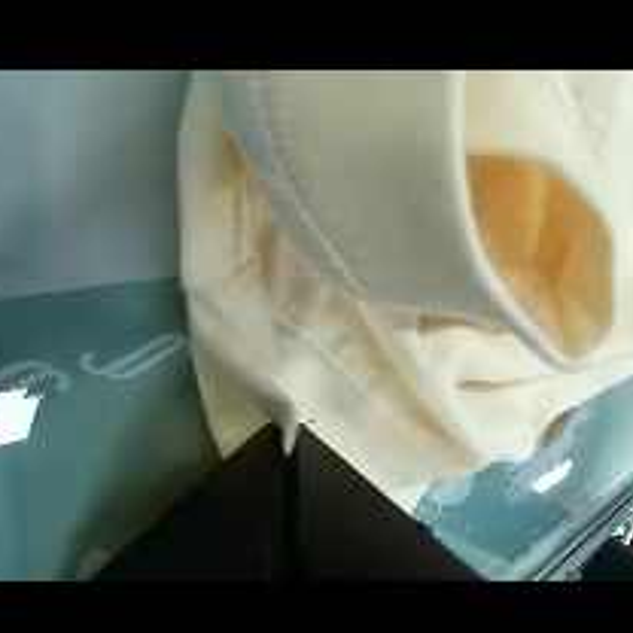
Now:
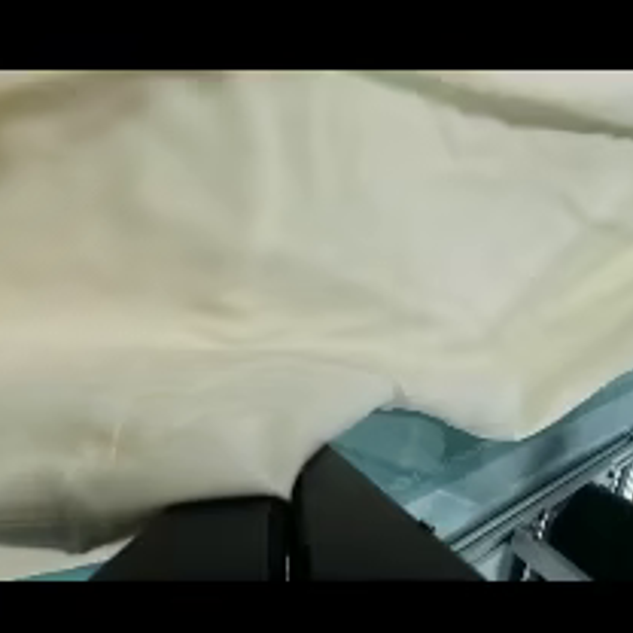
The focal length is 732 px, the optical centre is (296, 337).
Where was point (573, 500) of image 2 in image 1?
[593, 564]
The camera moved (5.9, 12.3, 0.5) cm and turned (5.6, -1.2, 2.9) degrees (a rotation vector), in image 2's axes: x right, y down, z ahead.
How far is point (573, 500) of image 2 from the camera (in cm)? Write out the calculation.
Match in image 1: (593, 564)
Lens distortion: small
With the camera's turn undone = (593, 564) rotated by (-5.6, 1.2, -2.9) degrees = (635, 631)
Parallax in y = 631 − 500 = 131 px
Pixels from centre = 631 − 337 = 294 px
Depth = (focal length × move down − pixels from centre × move ahead) ÷ parallax = (732 × 12.3 − 294 × 0.5) ÷ 131 = (9003.6 − 147) ÷ 131 = 8856.6 ÷ 131 = 67.6 cm
